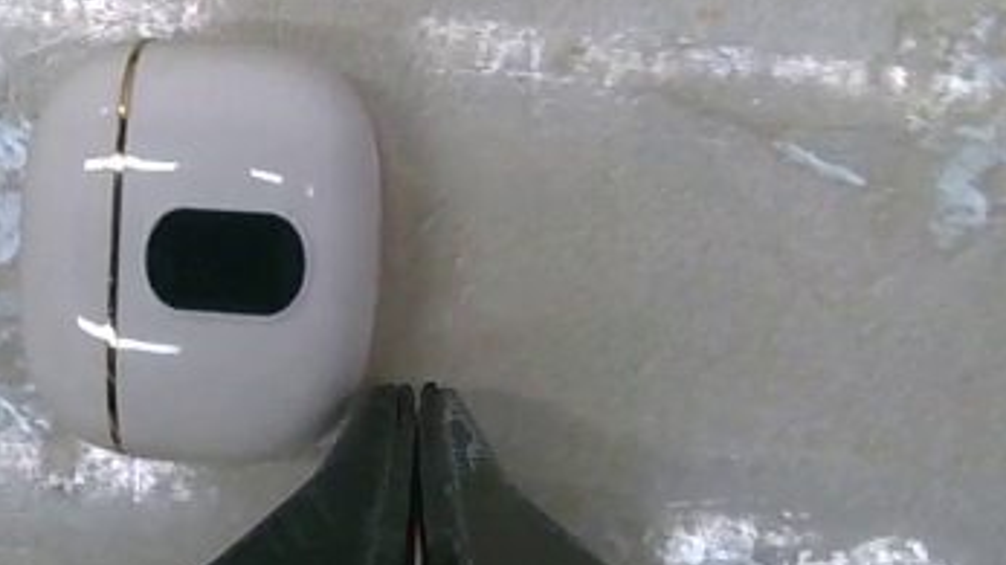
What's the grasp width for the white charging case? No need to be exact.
0.04 m
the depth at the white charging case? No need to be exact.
0.13 m
